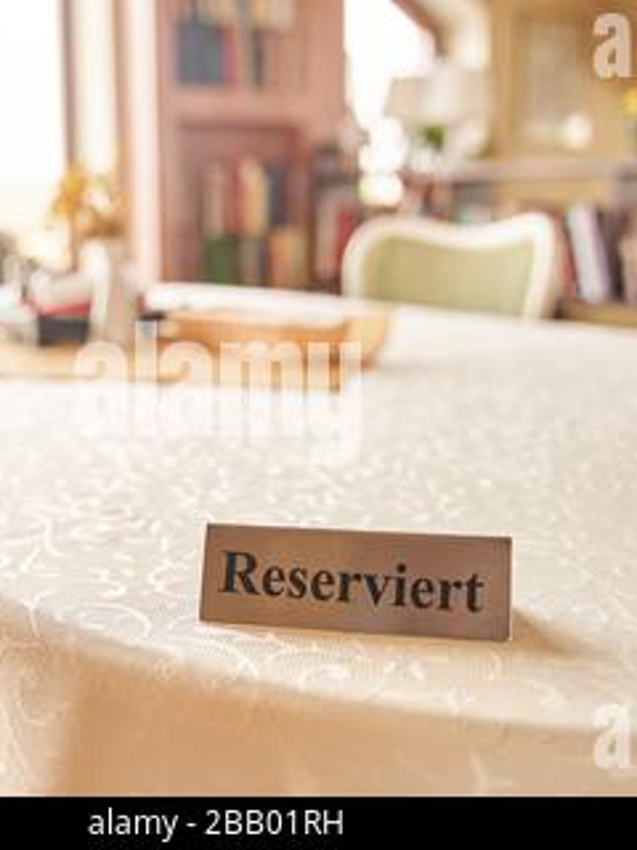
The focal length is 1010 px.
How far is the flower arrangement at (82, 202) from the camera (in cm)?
150.0
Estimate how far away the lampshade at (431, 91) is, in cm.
372.3
